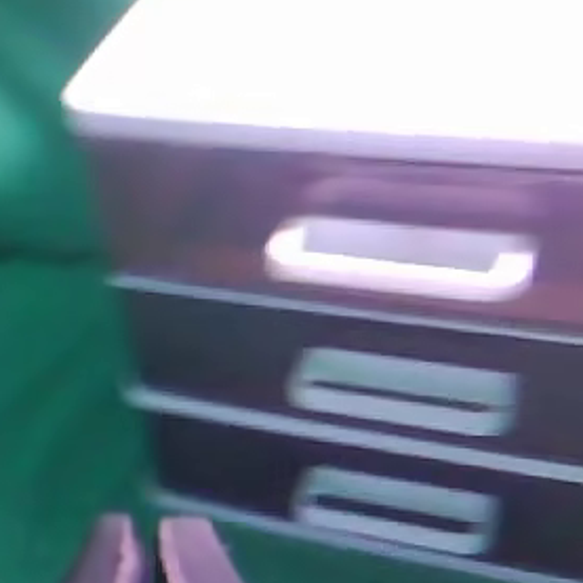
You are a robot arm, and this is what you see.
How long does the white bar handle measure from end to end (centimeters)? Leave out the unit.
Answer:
11.4
